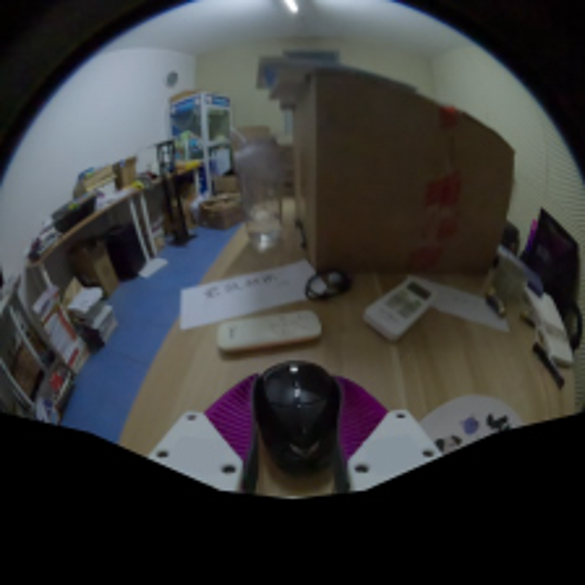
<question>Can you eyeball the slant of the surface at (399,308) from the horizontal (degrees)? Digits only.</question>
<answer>1</answer>
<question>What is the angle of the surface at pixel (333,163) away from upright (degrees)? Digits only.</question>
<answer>0</answer>
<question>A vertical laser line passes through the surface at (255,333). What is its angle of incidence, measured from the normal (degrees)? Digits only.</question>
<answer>1</answer>
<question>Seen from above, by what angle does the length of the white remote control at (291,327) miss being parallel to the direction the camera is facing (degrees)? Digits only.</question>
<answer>80</answer>
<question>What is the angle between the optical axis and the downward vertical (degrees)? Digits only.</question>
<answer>52</answer>
